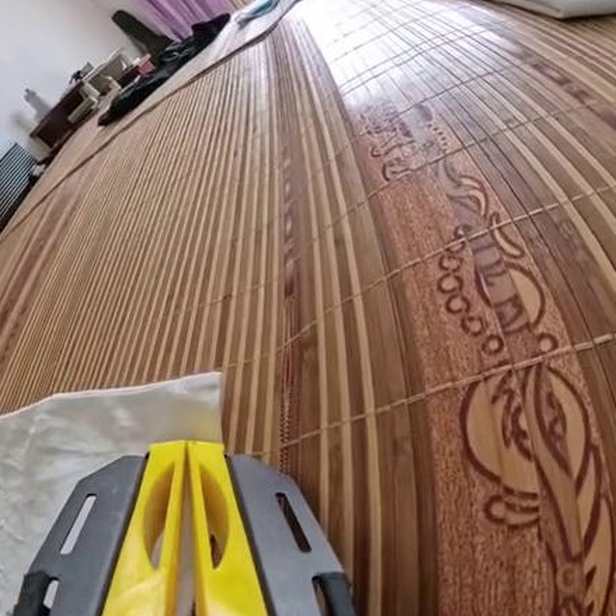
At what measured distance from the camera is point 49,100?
82.93 inches

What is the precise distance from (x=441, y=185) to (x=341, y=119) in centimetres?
14.1

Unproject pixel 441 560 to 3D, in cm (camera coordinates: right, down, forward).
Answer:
(4.5, 7.1, 10.3)

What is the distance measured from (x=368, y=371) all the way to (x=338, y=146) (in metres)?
0.18

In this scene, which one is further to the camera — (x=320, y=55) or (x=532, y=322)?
(x=320, y=55)

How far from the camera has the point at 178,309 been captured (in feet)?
0.92

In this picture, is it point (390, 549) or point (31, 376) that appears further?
point (31, 376)

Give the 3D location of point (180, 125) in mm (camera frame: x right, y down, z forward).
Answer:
(-181, -295, 584)

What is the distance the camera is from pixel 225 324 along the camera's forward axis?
0.25 meters

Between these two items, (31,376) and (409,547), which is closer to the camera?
(409,547)

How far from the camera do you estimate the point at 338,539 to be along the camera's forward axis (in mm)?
122

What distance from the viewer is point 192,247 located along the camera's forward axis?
12.86 inches

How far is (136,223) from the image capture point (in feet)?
1.40

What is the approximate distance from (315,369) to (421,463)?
67 mm

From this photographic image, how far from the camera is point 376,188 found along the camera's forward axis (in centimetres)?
22.6

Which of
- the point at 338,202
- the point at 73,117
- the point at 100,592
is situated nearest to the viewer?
the point at 100,592

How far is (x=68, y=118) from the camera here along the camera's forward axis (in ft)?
6.07

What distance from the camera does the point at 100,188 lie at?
618mm

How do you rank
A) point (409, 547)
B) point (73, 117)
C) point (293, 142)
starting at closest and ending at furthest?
point (409, 547)
point (293, 142)
point (73, 117)

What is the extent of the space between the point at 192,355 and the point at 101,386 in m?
0.09

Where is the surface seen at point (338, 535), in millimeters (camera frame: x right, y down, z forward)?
(14, 76, 123)

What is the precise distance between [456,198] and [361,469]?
0.430ft

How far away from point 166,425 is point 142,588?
16.8cm
